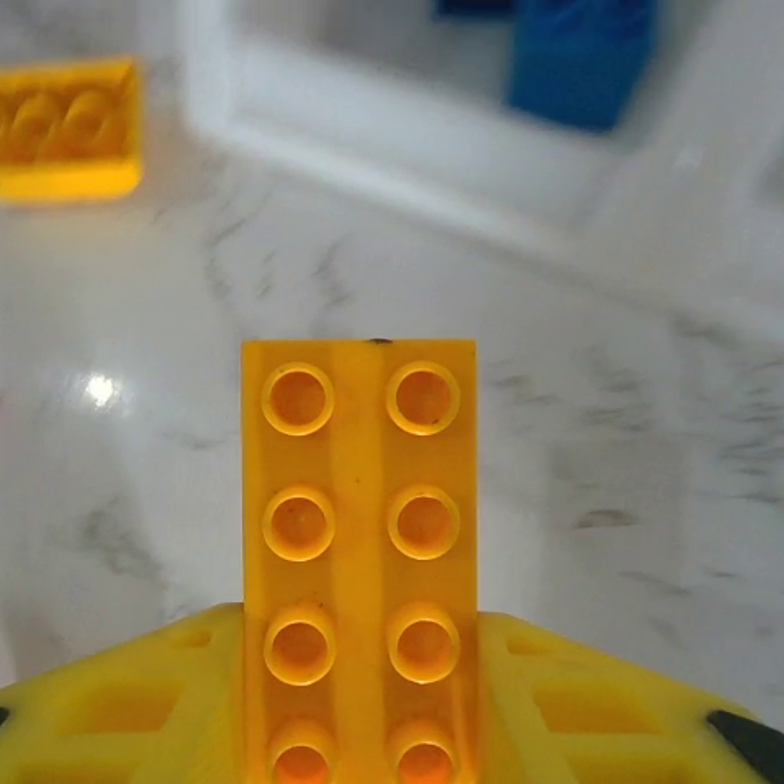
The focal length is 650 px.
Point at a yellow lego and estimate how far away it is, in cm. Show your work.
Pixel: (49, 131)
Endpoints: (30, 68), (39, 202)
Span in pixels = sqrt((39 - 30)^2 + (202 - 68)^2) = 134 px
Actual span ≈ 3.7 cm
Distance = focal length * actual span / span in pixels = 650 * 3.7 / 134 = 17.9 cm
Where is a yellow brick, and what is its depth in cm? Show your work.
Pixel: (359, 426)
Endpoints: (247, 563), (476, 562)
Span in pixels = sqrt((476 - 247)^2 + (563 - 562)^2) = 229 px
Actual span ≈ 2.9 cm
Distance = focal length * actual span / span in pixels = 650 * 2.9 / 229 = 8.2 cm
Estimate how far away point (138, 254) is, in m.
0.198
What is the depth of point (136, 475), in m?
0.191
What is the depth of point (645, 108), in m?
0.169
